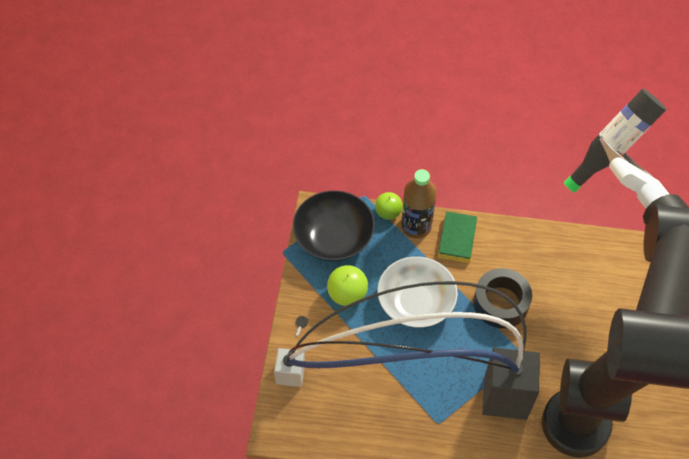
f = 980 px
(1) From the camera's point of view, which is nearer: the bottle at pixel 418,206 or point 597,68? Format: JSON
Solution: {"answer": "bottle at pixel 418,206"}
(2) How far are the key at pixel 301,323 and the bottle at pixel 418,206 from each other in m? No need to be exact. Format: JSON
Solution: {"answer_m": 0.3}
(3) Tell me the distance from the viewpoint to the bowl at pixel 333,225. In m, please. No need to be exact. Format: JSON
Solution: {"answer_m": 2.1}
(4) What distance is point 499,374 from the camera at in m? No need to be exact. Format: JSON
Solution: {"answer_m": 1.8}
(5) Depth of point 473,285 from the viewer in m? No need to be exact. Format: JSON
Solution: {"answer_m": 1.7}
